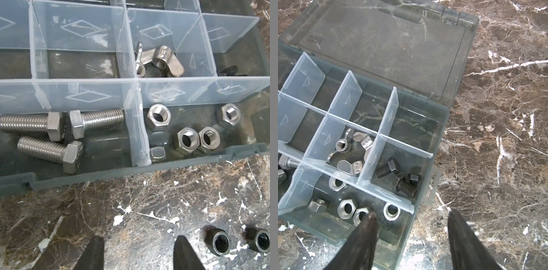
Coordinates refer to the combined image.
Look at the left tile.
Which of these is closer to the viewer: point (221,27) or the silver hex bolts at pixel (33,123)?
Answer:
The silver hex bolts at pixel (33,123).
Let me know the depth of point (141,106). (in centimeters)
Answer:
About 14.5 cm.
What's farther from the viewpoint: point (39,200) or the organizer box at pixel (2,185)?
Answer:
Point (39,200).
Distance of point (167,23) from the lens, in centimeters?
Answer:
About 18.4 cm.
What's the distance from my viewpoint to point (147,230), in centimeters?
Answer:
About 17.9 cm.
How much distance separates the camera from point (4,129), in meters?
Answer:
About 0.161 m.
